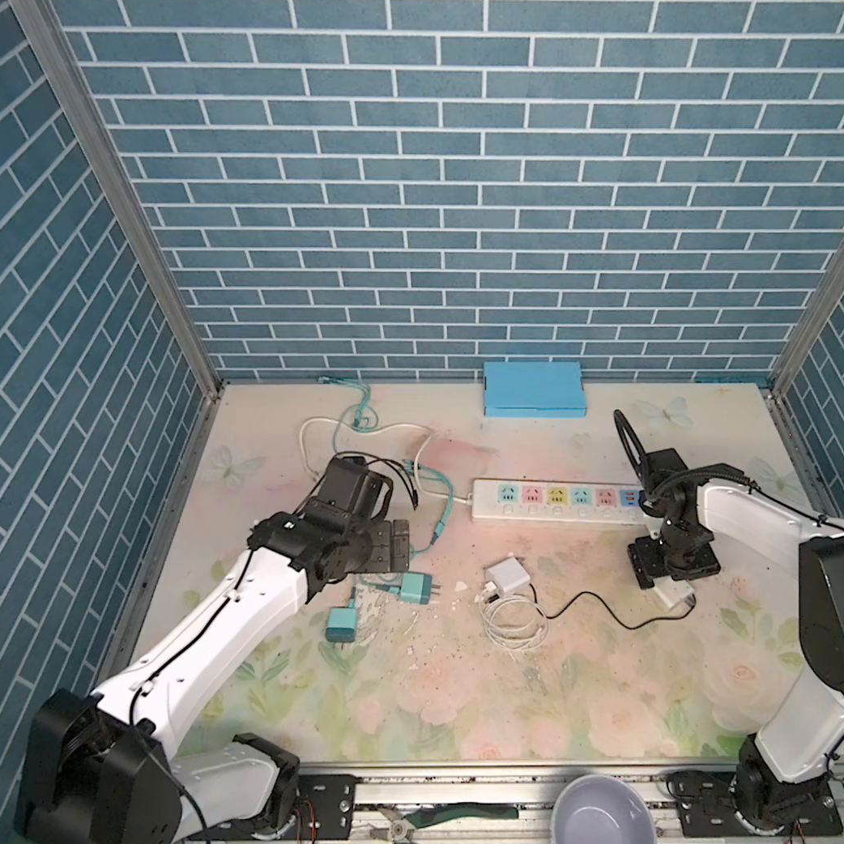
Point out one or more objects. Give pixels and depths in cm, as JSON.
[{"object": "teal plug adapter with prongs", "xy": [417, 586], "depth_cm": 92.3}, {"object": "teal square charger", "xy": [341, 623], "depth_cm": 88.6}]
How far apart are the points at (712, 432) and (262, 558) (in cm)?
92.2
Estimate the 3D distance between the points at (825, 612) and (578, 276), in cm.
73.9
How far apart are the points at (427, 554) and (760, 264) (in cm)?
78.1
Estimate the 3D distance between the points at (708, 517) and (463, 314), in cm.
64.0
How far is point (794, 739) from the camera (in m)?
0.607
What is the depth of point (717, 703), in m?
0.840
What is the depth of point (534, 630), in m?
0.895
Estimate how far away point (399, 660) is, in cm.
87.8
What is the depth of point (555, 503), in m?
1.019
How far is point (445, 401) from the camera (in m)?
1.225
